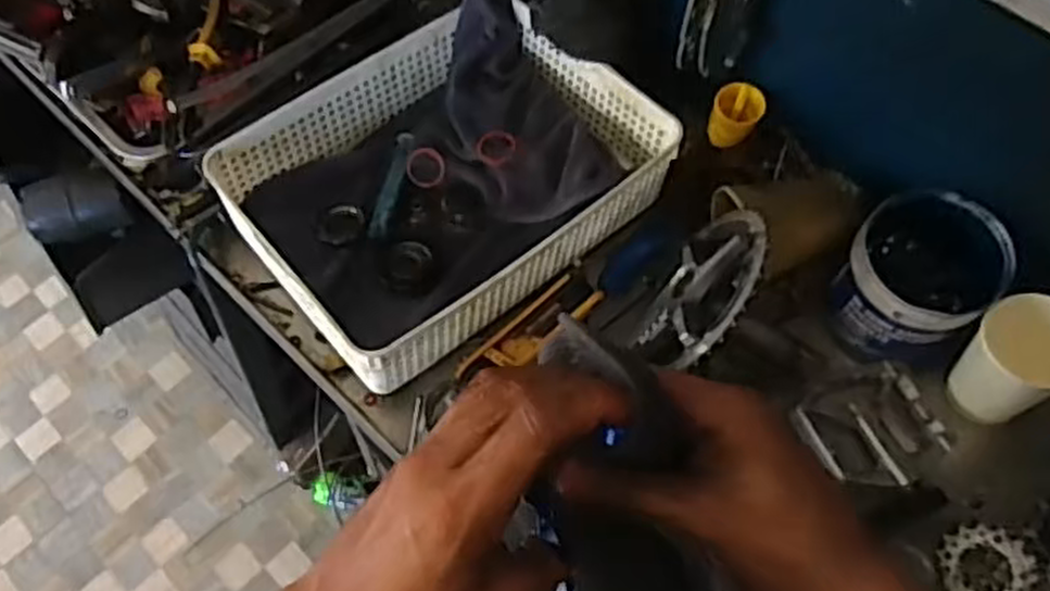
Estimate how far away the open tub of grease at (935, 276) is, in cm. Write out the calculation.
Endpoints: (835, 280), (1015, 278)
Physical size ≈ 13.8 cm
Size in the image = √((1015 − 835)² + (280 − 278)²) = 180 px
Focal length ≈ 840 px
Distance = focal length × physical size / size in the image = 840 × 13.8 / 180 = 64.4 cm
